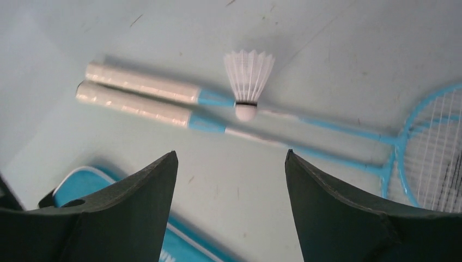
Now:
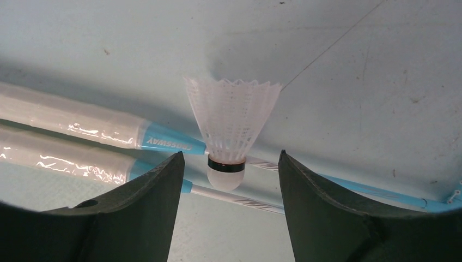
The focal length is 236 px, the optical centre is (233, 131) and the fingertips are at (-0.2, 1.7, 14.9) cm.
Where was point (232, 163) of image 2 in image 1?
[249, 101]
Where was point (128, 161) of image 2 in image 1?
[189, 112]
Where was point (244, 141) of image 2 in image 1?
[255, 85]
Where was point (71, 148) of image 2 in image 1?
[158, 104]
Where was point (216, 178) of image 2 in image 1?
[240, 108]
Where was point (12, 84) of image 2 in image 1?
[133, 70]
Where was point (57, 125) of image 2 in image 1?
[153, 90]
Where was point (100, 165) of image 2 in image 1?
[173, 114]
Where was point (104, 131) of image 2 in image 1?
[177, 93]
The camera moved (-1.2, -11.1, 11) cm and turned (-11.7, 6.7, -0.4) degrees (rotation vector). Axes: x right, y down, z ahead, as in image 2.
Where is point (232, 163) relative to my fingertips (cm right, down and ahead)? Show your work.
In image 1: (249, 101)
Lens distortion: small
Corrected for the turn = (249, 101) rotated by (11.7, -6.7, 0.4) degrees = (222, 50)
Disparity in y = 50 - 163 = -113 px
Pixels from centre = 50 - 131 = -81 px
Depth = (focal length · move down - pixels from centre · move ahead) / disparity = (236 · (-11.1) - (-81) · 11) / (-113) = (-2619.6 - (-891)) / (-113) = -1728.6 / (-113) = 15.3 cm
Right of the camera = (x - centre x) · depth / focal length = (232 - 233) · 15.3 / 236 = -0.1 cm
Down from the camera = (y - centre y) · depth / focal length = (163 - 131) · 15.3 / 236 = 2.1 cm
From the fingertips = (right, down, depth) - fingertips = (-0.1, 2.1, 15.3) - (-0.2, 1.7, 14.9) = (0.1, 0.4, 0.4) cm
Would closing now pinch that exact spot? yes
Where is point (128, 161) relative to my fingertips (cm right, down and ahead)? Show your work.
In image 1: (189, 112)
Lens distortion: small
Corrected for the turn = (189, 112) rotated by (11.7, -6.7, 0.4) degrees = (158, 60)
Disparity in y = 60 - 161 = -101 px
Pixels from centre = 60 - 131 = -71 px
Depth = (focal length · move down - pixels from centre · move ahead) / disparity = (236 · (-11.1) - (-71) · 11) / (-101) = (-2619.6 - (-781)) / (-101) = -1838.6 / (-101) = 18.2 cm
Right of the camera = (x - centre x) · depth / focal length = (128 - 233) · 18.2 / 236 = -8.1 cm
Down from the camera = (y - centre y) · depth / focal length = (161 - 131) · 18.2 / 236 = 2.3 cm
From the fingertips = (right, down, depth) - fingertips = (-8.1, 2.3, 18.2) - (-0.2, 1.7, 14.9) = (-7.9, 0.6, 3.3) cm
Would closing now pinch that exact spot? no
